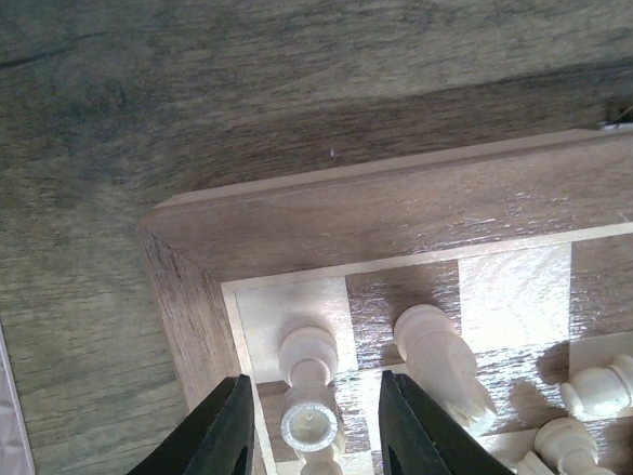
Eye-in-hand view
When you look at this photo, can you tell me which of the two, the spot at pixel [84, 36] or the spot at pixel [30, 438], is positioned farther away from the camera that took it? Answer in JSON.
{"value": "spot at pixel [30, 438]"}
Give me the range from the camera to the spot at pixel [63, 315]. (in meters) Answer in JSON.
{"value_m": 0.146}
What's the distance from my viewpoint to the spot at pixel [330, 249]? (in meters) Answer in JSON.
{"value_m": 0.113}
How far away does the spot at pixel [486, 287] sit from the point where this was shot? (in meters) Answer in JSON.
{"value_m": 0.116}
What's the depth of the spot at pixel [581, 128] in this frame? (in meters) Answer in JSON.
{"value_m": 0.128}
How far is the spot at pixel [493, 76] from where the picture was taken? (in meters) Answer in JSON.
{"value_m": 0.124}
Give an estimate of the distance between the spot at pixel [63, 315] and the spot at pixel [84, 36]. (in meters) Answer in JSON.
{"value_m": 0.091}
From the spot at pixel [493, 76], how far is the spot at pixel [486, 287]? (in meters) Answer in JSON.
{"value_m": 0.062}
